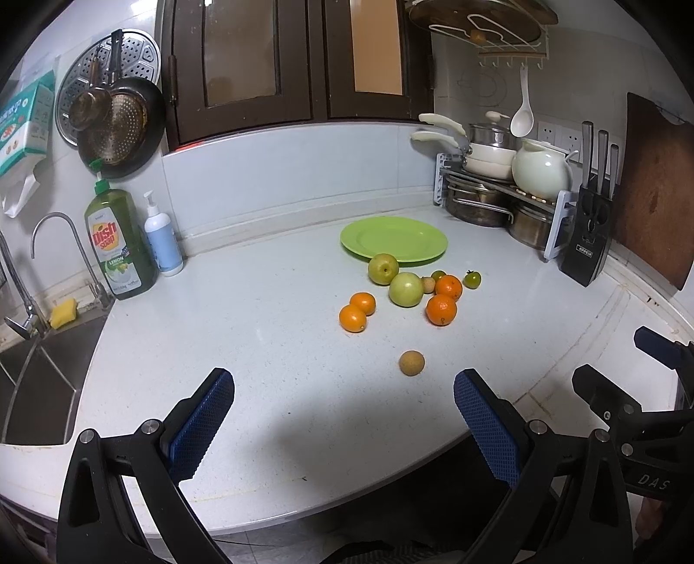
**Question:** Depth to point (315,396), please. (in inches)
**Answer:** Approximately 10.4 inches

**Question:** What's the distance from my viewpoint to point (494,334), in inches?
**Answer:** Approximately 12.6 inches

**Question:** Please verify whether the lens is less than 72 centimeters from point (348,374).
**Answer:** Yep

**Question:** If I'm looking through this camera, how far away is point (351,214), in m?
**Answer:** Approximately 0.688 meters

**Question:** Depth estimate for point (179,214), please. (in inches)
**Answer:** Approximately 20.2 inches

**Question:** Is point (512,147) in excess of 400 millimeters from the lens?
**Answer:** Yep

